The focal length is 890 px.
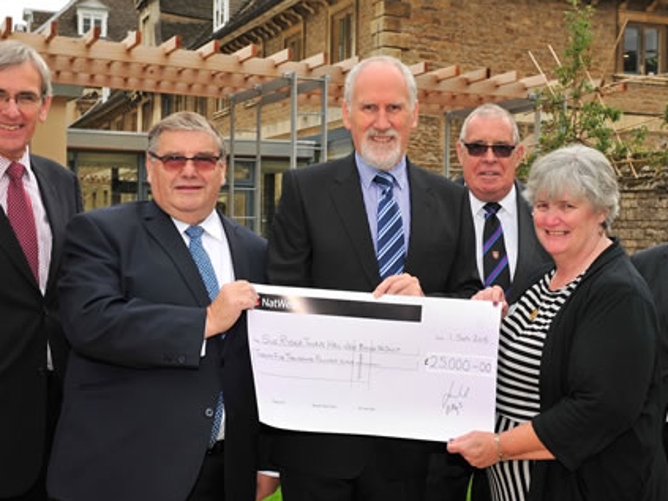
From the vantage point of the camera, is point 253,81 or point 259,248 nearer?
point 259,248

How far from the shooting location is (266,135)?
2320cm

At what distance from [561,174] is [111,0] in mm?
43285

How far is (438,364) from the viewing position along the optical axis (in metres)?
3.04

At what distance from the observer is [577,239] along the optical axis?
9.51 ft

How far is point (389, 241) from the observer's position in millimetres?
3226

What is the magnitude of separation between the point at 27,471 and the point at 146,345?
0.87 m

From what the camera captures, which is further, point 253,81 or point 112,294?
point 253,81

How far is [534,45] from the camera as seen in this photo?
20.1 meters

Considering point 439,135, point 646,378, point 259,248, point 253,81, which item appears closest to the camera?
point 646,378

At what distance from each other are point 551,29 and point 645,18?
107 inches

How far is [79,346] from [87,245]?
0.34 metres

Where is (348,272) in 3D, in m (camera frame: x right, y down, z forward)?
(0.05, 0.08, 3.14)

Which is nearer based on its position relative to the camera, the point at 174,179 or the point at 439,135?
the point at 174,179

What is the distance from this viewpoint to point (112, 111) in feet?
126

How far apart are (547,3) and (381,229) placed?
60.5 feet

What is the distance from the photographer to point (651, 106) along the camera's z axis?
21.2 meters

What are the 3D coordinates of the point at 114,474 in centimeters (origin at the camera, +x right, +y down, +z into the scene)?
(-71, 72, 286)

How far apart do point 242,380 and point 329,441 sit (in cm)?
37

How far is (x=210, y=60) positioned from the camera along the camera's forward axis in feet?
41.5

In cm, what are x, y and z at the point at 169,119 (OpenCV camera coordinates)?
(-56, -45, 304)

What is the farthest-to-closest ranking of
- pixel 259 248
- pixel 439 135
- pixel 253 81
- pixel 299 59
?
pixel 299 59 → pixel 439 135 → pixel 253 81 → pixel 259 248

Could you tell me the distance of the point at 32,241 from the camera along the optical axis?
10.8ft
